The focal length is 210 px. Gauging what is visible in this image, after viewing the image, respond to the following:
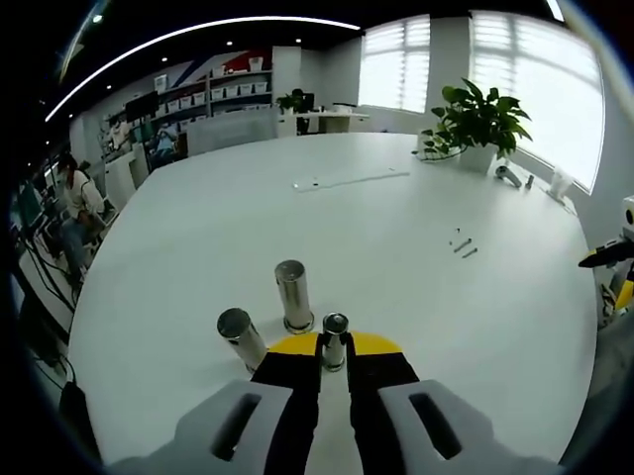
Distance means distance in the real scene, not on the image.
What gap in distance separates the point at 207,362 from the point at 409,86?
352.3 cm

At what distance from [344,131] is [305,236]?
10.000 feet

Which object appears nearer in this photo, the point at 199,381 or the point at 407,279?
the point at 199,381

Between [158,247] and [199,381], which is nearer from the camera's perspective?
[199,381]

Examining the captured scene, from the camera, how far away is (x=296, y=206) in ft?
1.078

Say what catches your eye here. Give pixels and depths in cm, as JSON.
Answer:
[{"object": "metal pins", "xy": [294, 291], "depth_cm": 13.2}]

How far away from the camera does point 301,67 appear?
355.0cm

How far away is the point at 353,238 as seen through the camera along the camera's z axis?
26.4 cm

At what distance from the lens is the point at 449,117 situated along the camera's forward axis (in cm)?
54.6

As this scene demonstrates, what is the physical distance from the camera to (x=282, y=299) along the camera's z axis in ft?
0.463

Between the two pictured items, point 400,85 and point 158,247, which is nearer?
point 158,247

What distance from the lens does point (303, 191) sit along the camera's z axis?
37.3cm

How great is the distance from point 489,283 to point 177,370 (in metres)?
0.341

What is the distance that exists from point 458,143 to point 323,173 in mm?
499

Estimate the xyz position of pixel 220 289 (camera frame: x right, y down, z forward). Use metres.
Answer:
(-0.114, 0.048, 0.190)

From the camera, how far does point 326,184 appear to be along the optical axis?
0.398 metres

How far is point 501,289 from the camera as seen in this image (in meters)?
0.193

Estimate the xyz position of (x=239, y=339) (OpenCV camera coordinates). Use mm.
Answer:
(-48, 51, 93)
